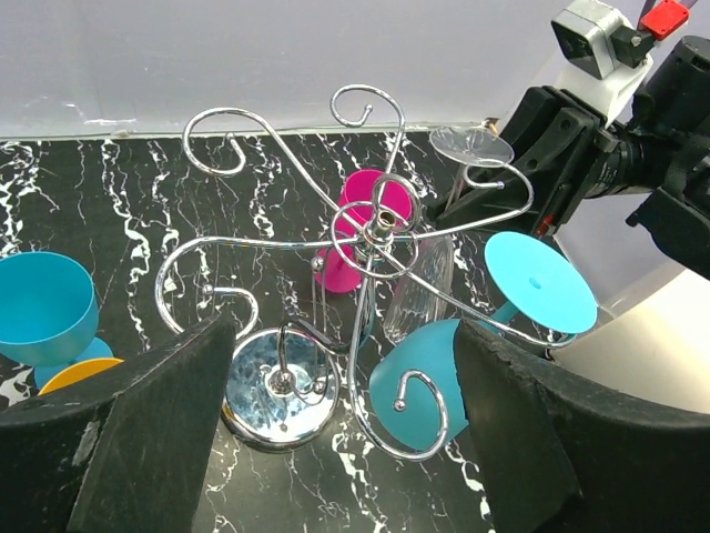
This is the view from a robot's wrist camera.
How far off is the disc at column 536, row 278 from the hand's fingertips, in meters? No need to be exact. about 0.16 meters
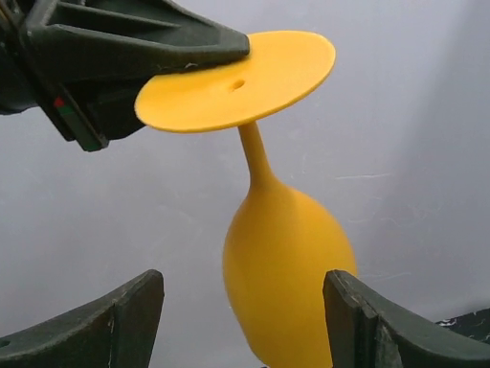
How far off is the yellow disc at column 287, row 64 from the hand's fingertips, in meters? No need to be exact. about 0.08 meters
